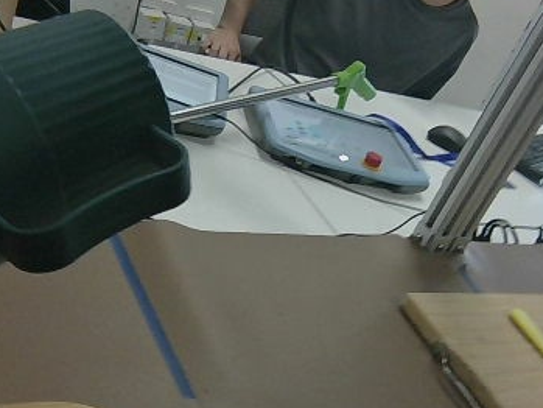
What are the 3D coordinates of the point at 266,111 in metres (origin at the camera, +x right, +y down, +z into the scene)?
(-0.008, -0.153, 1.201)

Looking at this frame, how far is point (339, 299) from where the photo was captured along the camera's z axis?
0.676 metres

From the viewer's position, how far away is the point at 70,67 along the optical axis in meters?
0.271

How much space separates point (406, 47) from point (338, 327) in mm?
1164

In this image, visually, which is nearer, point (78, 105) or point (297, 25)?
point (78, 105)

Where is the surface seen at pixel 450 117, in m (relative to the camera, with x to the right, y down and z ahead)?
(0.414, -0.200, 1.673)

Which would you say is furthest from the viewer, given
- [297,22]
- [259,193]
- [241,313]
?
[297,22]

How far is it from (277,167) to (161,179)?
84.5cm

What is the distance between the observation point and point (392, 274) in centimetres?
75.3

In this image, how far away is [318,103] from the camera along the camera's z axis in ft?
4.270

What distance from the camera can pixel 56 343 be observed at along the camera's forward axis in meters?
0.499

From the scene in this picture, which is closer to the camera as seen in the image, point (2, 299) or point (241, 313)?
point (2, 299)

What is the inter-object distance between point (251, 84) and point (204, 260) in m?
0.749

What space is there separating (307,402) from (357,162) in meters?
0.661

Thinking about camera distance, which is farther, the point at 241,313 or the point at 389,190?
the point at 389,190

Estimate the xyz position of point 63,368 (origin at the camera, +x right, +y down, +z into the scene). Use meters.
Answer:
(-0.139, 0.110, 0.483)

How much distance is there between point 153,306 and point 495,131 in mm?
401

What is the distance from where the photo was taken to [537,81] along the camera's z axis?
0.718 meters

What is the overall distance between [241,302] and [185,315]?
0.194ft

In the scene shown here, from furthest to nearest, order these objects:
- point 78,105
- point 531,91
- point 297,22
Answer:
point 297,22 → point 531,91 → point 78,105

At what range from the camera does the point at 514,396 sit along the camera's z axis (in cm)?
62.6

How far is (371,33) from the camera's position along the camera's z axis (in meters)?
1.657

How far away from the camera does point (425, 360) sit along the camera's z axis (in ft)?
2.116
